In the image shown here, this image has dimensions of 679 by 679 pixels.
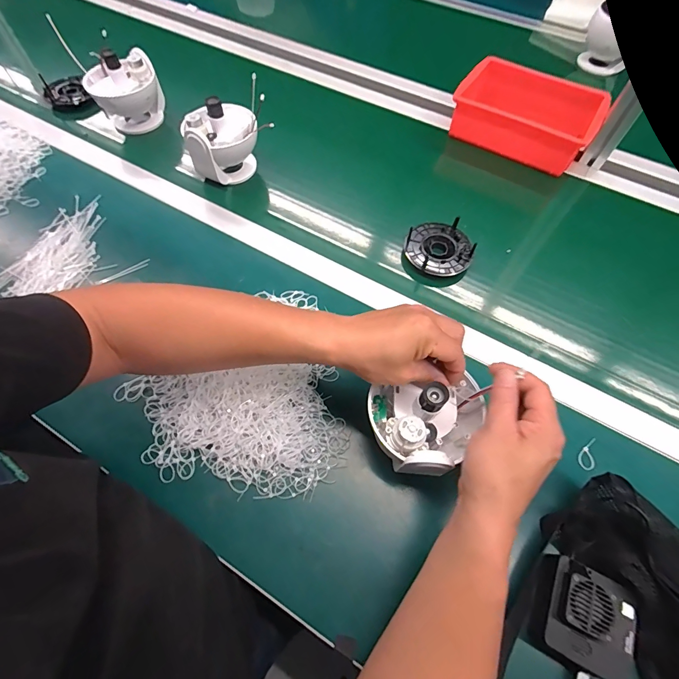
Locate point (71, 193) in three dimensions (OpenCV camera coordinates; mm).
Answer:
(-441, -241, 601)

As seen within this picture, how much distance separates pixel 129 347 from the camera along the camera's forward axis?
1.046 feet

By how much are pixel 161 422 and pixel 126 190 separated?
42.0 cm

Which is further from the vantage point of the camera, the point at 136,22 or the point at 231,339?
the point at 136,22

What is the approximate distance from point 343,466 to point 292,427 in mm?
73

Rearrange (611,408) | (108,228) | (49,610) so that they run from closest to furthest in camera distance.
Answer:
(49,610), (611,408), (108,228)

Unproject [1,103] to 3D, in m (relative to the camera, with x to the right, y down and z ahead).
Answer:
(-0.686, -0.479, 0.742)

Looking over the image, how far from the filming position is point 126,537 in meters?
0.295

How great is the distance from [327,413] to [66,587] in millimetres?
271

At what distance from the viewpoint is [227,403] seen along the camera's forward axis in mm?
411

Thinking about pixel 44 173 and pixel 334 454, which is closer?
pixel 334 454

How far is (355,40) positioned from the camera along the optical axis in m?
1.221

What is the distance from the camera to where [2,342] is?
24.2 centimetres

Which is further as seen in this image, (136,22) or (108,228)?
(136,22)

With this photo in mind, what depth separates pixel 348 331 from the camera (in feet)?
1.068

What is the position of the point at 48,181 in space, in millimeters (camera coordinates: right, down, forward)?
(-492, -266, 617)

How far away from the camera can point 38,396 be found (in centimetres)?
27.0

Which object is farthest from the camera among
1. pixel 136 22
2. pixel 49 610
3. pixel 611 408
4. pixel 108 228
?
pixel 136 22

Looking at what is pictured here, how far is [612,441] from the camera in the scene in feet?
1.404

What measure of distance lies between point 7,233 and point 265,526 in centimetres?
59.5

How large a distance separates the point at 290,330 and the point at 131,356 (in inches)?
5.71

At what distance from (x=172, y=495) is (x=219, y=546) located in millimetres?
76

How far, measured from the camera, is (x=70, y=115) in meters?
0.730
